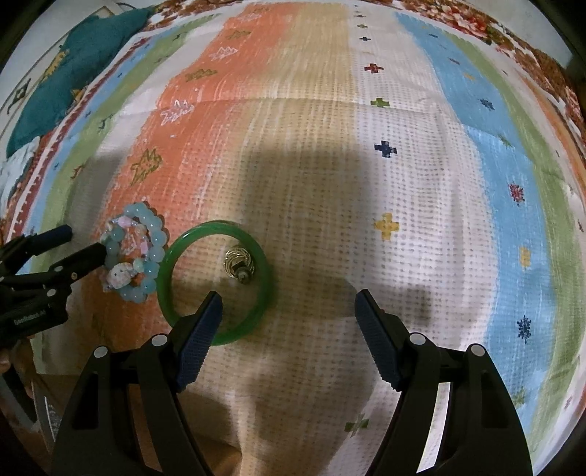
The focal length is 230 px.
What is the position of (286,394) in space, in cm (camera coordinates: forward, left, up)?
(10.2, 0.3, -8.4)

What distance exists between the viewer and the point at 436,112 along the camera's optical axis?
0.149 metres

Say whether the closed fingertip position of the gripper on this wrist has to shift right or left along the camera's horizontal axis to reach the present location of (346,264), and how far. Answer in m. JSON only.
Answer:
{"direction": "right", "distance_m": 0.029}

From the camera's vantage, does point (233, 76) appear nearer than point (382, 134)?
No

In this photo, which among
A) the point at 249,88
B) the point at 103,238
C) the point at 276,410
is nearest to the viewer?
the point at 276,410

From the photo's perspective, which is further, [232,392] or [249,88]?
[249,88]

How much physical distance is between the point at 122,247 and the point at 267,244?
116 mm

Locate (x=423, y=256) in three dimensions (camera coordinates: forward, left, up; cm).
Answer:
(11.7, -7.7, -1.0)

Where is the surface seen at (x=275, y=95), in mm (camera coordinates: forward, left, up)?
(170, 15, 127)

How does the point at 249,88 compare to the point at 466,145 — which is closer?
the point at 466,145

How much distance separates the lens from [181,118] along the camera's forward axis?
0.568 feet

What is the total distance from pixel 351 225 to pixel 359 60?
0.660ft

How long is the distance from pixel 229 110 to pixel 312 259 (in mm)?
147

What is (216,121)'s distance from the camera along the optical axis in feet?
0.542

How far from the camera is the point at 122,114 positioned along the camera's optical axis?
19.5 centimetres

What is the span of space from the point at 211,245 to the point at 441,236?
0.471 ft

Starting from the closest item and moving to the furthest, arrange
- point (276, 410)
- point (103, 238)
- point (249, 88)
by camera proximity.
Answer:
point (276, 410) → point (103, 238) → point (249, 88)

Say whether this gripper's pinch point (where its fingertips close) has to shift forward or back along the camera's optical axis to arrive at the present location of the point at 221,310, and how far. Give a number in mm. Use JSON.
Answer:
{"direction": "back", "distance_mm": 18}

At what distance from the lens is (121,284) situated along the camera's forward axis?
12.0 centimetres

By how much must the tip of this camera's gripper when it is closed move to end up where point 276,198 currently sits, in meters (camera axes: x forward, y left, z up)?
(0.009, 0.011, 0.062)

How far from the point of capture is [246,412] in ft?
0.327

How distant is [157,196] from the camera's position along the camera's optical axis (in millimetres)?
147

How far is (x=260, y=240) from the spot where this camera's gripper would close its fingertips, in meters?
0.041

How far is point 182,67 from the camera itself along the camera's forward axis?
0.212 metres

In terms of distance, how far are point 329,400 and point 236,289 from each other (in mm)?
82

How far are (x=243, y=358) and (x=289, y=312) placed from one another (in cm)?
3.7

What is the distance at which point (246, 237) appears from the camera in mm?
130
